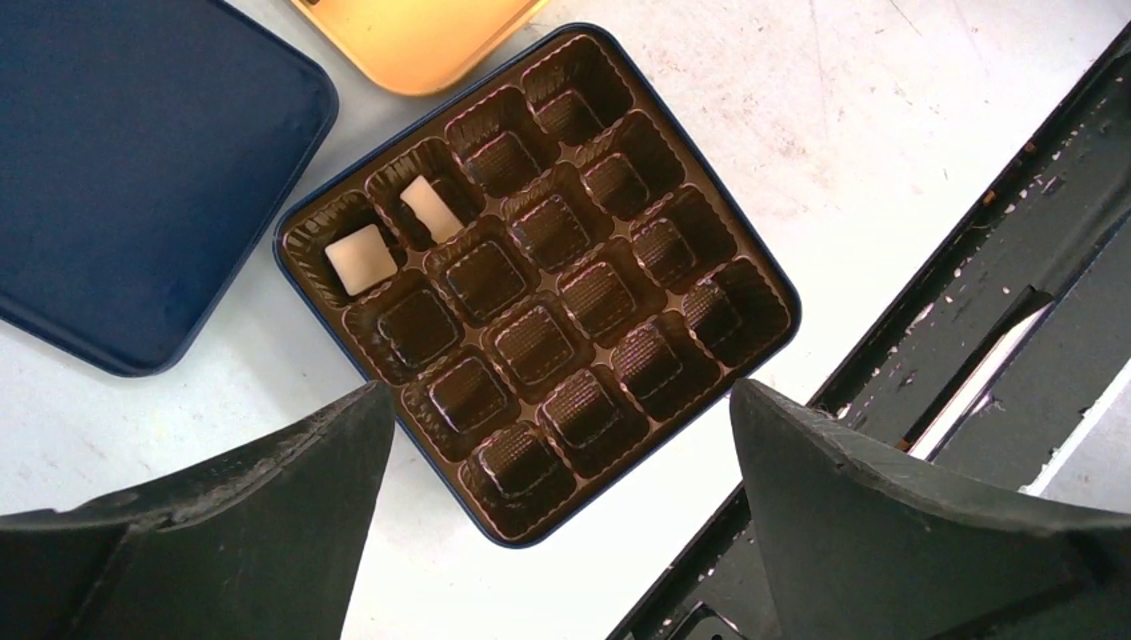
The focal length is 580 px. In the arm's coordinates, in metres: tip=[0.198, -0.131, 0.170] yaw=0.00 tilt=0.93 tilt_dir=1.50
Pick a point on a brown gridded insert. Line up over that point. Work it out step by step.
Brown gridded insert: at (555, 332)
Spot straight below the gripper: (535, 368)
Offset right in the picture ≈ 0.011 m
Offset up in the picture ≈ 0.019 m
Picture right, in the arm's axes = (cos(yaw), sin(yaw)) = (cos(0.00), sin(0.00)) = (1.000, 0.000)
Picture up, in the arm's axes = (-sin(yaw), cos(yaw)) = (0.000, 1.000)
Move = offset right × picture right + offset up × picture up = 0.011 × (1.000, 0.000) + 0.019 × (0.000, 1.000) = (0.011, 0.019) m
Target = tip + move = (0.198, -0.131) + (0.011, 0.019) = (0.209, -0.112) m
Length of the move = √(0.011² + 0.019²) = 0.022 m
Already lined up (within 0.02 m)? 0.022 ≥ 0.02, so no
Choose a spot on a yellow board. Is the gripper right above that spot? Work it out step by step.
Yellow board: at (414, 43)
Spot straight below the gripper: (535, 368)
Offset right in the picture ≈ -0.066 m
Offset up in the picture ≈ 0.175 m
Picture right, in the arm's axes = (cos(yaw), sin(yaw)) = (cos(0.00), sin(0.00)) = (1.000, 0.000)
Picture up, in the arm's axes = (-sin(yaw), cos(yaw)) = (0.000, 1.000)
Move = offset right × picture right + offset up × picture up = -0.066 × (1.000, 0.000) + 0.175 × (0.000, 1.000) = (-0.066, 0.175) m
Target = tip + move = (0.198, -0.131) + (-0.066, 0.175) = (0.132, 0.044) m
Length of the move = √((-0.066)² + 0.175²) = 0.187 m
Lined up (within 0.02 m)? 0.187 ≥ 0.02, so no
